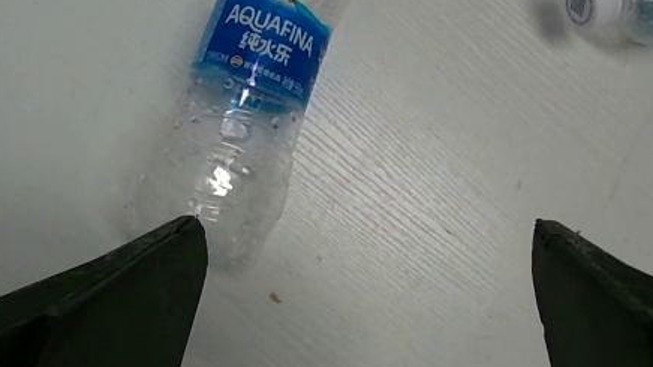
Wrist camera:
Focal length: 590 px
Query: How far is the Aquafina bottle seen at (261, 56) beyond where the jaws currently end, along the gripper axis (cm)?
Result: ~11.6cm.
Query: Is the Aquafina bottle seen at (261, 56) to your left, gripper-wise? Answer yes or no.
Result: Yes.
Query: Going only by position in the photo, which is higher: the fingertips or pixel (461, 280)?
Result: The fingertips.
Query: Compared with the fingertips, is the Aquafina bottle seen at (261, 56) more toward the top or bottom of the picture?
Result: Top.
